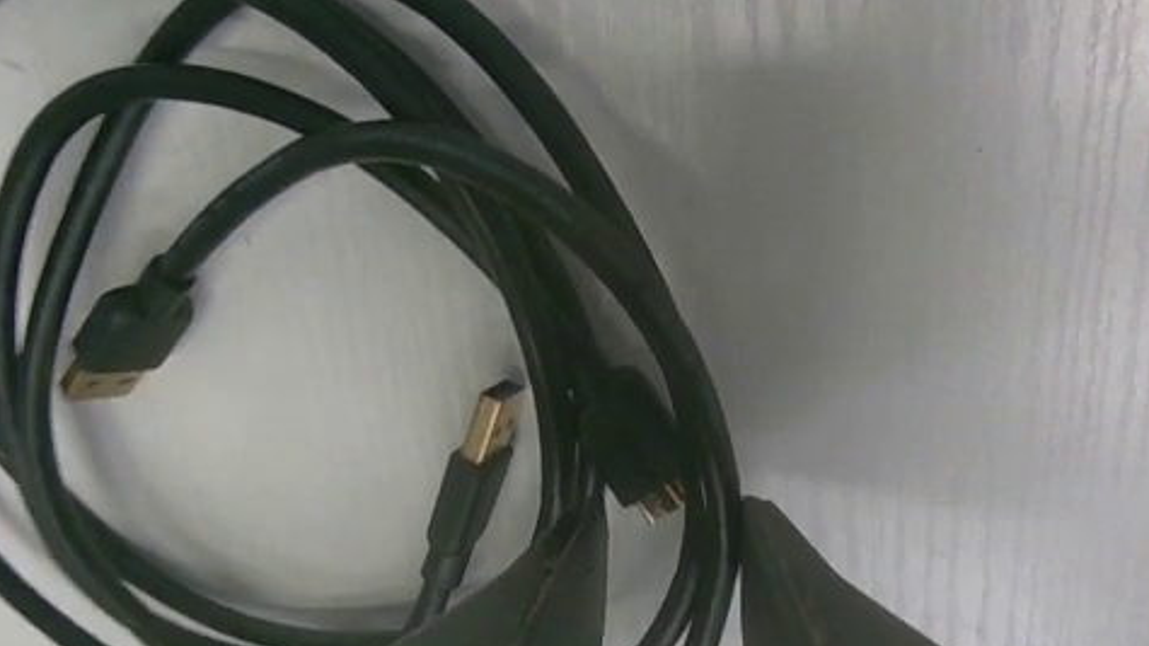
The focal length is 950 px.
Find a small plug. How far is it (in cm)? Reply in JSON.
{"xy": [131, 330], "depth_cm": 16.1}
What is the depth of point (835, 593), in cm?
10.2
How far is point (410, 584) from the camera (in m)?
0.20
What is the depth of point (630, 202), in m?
0.16
